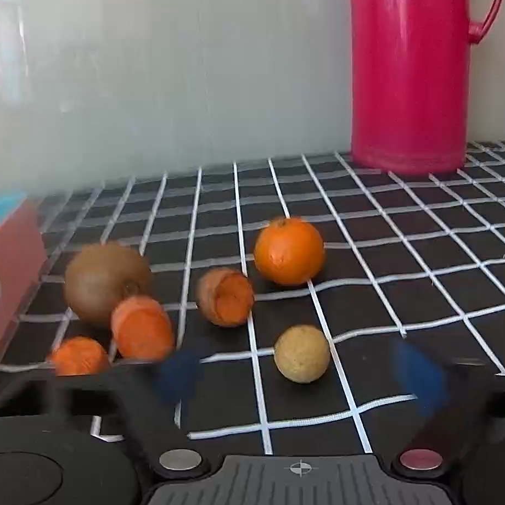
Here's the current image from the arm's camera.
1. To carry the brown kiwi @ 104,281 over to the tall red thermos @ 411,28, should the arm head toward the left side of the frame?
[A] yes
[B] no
[B]
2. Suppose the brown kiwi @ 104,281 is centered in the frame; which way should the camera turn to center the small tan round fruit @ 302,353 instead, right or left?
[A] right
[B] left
[A]
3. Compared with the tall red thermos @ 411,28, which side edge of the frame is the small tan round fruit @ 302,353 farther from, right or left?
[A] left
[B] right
[B]
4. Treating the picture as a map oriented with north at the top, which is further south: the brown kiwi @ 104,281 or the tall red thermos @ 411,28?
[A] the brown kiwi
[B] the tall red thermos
[A]
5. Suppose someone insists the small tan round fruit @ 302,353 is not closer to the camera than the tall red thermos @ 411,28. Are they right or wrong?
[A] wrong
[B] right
[A]
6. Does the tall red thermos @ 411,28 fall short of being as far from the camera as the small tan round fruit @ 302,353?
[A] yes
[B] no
[B]
